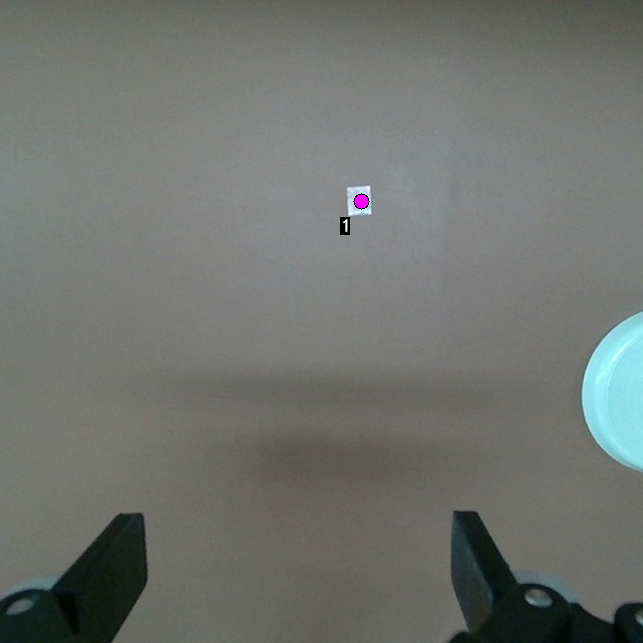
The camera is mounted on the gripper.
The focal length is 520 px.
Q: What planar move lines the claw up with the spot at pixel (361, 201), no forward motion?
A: 4.0 centimeters to the right, 15.8 centimeters up.
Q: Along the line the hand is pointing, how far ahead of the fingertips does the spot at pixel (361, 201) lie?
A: 38.2 centimeters.
